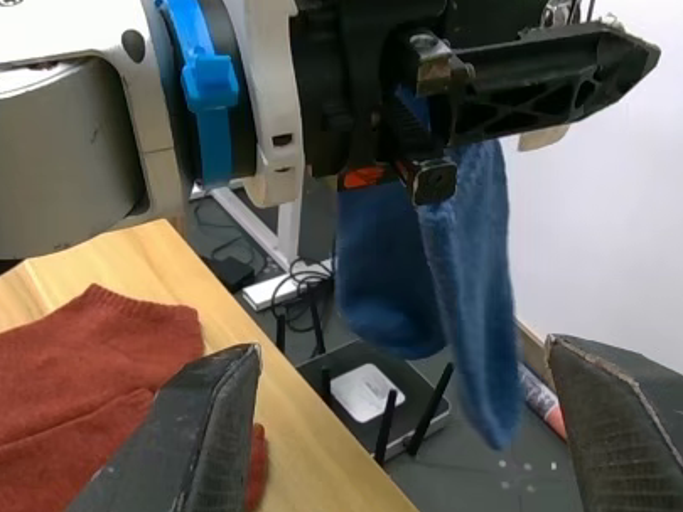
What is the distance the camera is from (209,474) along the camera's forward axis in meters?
0.070

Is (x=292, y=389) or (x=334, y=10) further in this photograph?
(x=292, y=389)

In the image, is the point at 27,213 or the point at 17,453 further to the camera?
the point at 17,453

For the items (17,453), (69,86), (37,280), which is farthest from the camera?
(37,280)

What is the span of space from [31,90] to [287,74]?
5.4 centimetres

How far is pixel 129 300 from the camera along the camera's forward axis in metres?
0.397

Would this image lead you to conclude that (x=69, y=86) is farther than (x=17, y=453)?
No

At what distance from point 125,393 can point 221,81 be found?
0.244 m

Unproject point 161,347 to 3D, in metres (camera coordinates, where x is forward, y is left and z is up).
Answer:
(0.380, 0.104, -0.054)

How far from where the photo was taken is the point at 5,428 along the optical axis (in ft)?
1.039

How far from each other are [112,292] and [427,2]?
11.82 inches

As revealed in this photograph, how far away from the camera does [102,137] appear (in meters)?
0.144

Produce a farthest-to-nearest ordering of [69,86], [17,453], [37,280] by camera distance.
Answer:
[37,280] → [17,453] → [69,86]

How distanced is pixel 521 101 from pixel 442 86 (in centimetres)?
2.7

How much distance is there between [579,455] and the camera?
0.093 metres

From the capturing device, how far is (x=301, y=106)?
0.164 m

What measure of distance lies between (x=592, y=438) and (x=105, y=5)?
0.131 metres

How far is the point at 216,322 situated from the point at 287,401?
0.252 ft

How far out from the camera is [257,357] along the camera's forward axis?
0.099 metres

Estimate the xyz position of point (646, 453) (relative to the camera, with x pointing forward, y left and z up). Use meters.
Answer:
(0.070, -0.034, -0.022)

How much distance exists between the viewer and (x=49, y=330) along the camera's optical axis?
0.379m

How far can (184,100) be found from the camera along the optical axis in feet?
0.508

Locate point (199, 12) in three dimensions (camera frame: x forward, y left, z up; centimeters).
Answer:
(15.7, 3.3, 5.7)
